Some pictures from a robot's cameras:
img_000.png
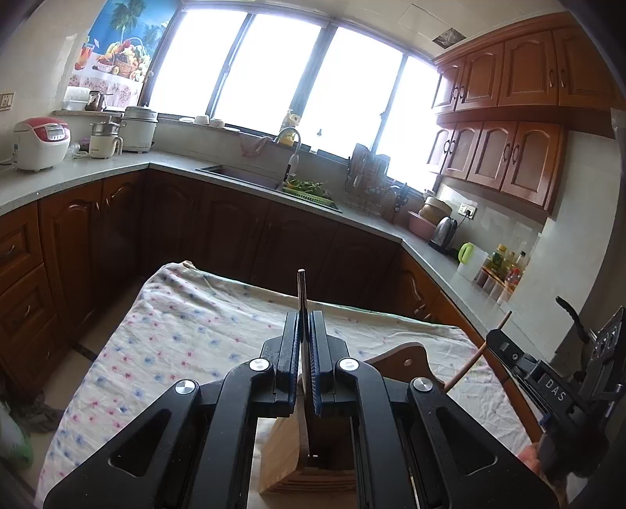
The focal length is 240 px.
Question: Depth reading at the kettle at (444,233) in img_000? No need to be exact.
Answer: The depth of the kettle at (444,233) in img_000 is 4 feet.

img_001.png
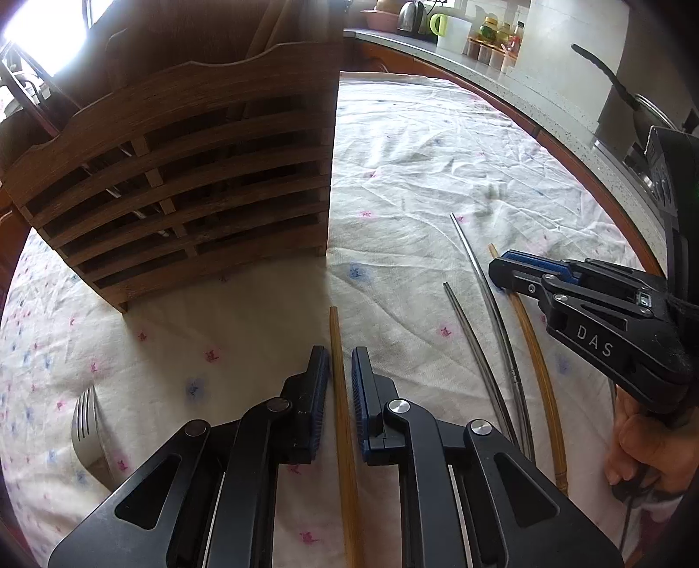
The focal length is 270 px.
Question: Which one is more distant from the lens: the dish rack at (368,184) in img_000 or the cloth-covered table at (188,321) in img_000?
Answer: As for the dish rack at (368,184) in img_000 and the cloth-covered table at (188,321) in img_000, the farther away is the dish rack.

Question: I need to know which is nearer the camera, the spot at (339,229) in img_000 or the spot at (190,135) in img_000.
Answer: In the comparison between the spot at (339,229) in img_000 and the spot at (190,135) in img_000, the closer to the camera is the spot at (339,229) in img_000.

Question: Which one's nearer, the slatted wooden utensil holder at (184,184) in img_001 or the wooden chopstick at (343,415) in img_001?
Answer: Looking at the slatted wooden utensil holder at (184,184) in img_001 and the wooden chopstick at (343,415) in img_001, the camera sits closer to the slatted wooden utensil holder.

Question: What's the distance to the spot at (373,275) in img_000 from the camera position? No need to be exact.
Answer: The spot at (373,275) in img_000 lies at roughly 4 feet from the camera.

